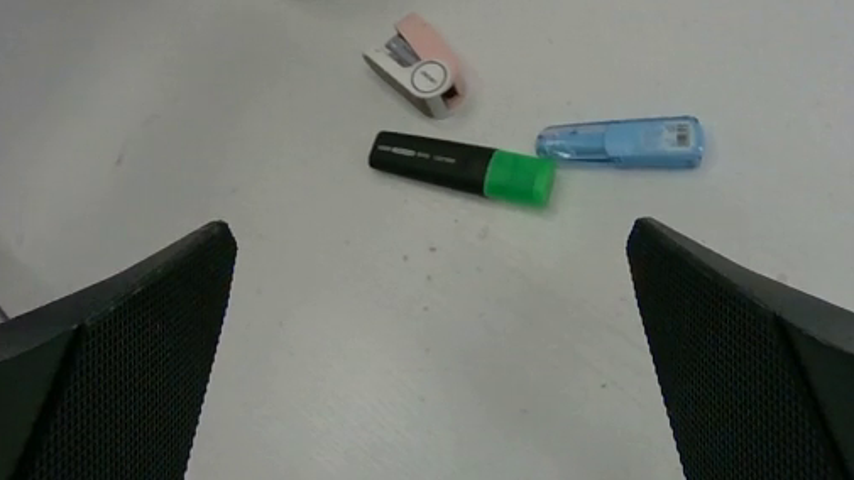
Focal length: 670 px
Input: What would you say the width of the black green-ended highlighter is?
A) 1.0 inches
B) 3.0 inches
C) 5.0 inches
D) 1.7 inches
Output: A)
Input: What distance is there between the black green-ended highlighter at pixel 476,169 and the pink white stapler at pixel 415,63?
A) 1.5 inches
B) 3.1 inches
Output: B)
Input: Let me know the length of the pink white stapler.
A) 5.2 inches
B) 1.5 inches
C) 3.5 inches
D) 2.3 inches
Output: D)
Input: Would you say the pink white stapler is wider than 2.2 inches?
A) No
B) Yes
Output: A)
